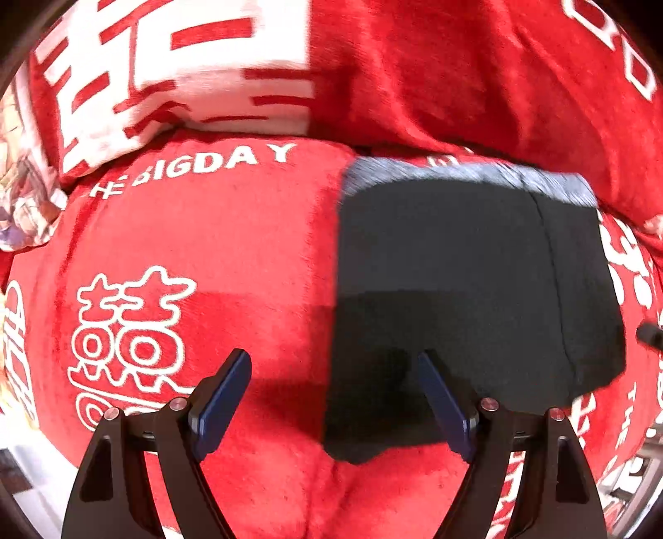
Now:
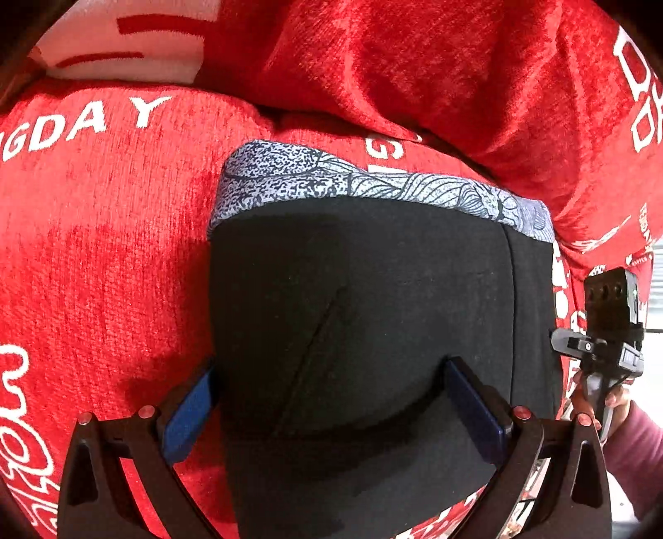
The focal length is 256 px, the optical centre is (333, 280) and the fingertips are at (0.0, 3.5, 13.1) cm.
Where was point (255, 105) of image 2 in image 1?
[350, 146]
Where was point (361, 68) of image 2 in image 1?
[409, 110]
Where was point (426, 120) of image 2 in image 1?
[466, 135]
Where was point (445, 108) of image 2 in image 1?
[473, 122]
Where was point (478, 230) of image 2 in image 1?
[507, 202]
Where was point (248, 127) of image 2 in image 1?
[349, 159]
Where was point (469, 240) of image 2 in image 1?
[500, 212]
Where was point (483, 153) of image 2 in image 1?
[518, 149]
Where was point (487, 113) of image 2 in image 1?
[500, 114]
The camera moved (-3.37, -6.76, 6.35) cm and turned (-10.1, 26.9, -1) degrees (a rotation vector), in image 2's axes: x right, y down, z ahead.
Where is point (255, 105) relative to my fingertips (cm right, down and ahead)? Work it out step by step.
Same point in image 1: (350, 146)
Lens distortion: too large to triangulate
Depth ≈ 14.1 cm
Right of the camera ≈ -5.4 cm
Down from the camera ≈ -12.1 cm
From the fingertips = (right, down, depth) - fingertips = (-5.4, -12.1, 14.1) - (0.0, 3.5, 13.1) = (-5.4, -15.6, 1.0) cm
Would closing now pinch that exact spot? no
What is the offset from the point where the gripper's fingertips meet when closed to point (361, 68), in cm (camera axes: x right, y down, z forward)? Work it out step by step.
Same point in image 1: (409, 110)
Lens distortion: too large to triangulate
Depth ≈ 11.6 cm
Right of the camera ≈ 1.8 cm
Down from the camera ≈ -13.0 cm
From the fingertips = (right, down, depth) - fingertips = (1.8, -13.0, 11.6) - (0.0, 3.5, 13.1) = (1.8, -16.5, -1.5) cm
Would closing now pinch that exact spot? no
